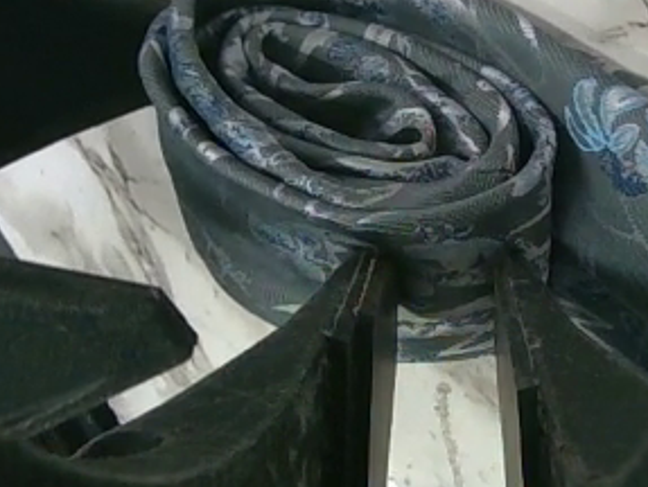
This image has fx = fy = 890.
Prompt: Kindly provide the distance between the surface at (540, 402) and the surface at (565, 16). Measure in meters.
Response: About 0.080 meters.

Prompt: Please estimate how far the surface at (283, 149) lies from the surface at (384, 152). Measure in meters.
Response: I'd say 0.017 meters.

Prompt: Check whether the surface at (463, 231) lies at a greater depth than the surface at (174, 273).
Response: no

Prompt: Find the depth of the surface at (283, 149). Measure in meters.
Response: Roughly 0.144 meters from the viewpoint.

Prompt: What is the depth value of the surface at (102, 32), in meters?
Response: I'd say 0.197 meters.

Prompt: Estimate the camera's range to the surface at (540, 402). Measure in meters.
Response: I'd say 0.086 meters.

